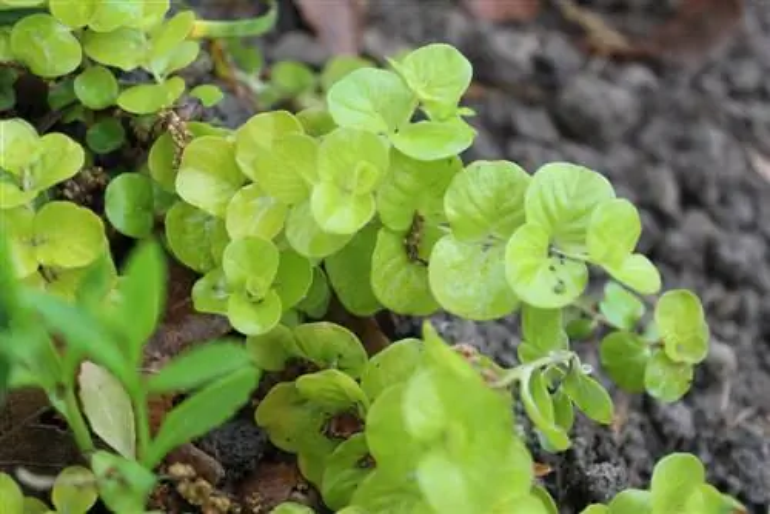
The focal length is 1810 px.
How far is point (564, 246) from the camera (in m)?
0.35
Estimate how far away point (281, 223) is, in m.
0.35
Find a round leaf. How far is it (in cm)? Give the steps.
Position in the image: (371, 100)
Edge pixels: (327, 99), (415, 103)
Apparent size = √((415 − 327)² + (103 − 99)²) = 88 px
True size ≈ 1.7 cm
Distance = focal length × true size ÷ apparent size = 1810 × 1.7 ÷ 88 = 35.0 cm
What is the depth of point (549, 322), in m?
0.35
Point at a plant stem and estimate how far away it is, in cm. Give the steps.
Position in the image: (535, 365)
Edge pixels: (493, 383), (575, 353)
Apparent size = √((575 − 493)² + (383 − 353)²) = 87 px
True size ≈ 1.6 cm
Distance = focal length × true size ÷ apparent size = 1810 × 1.6 ÷ 87 = 33.3 cm
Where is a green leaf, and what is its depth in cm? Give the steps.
Position in the image: (202, 413)
Edge pixels: (142, 459), (257, 371)
Apparent size = √((257 − 142)² + (459 − 371)²) = 145 px
True size ≈ 2.5 cm
Distance = focal length × true size ÷ apparent size = 1810 × 2.5 ÷ 145 = 31.2 cm
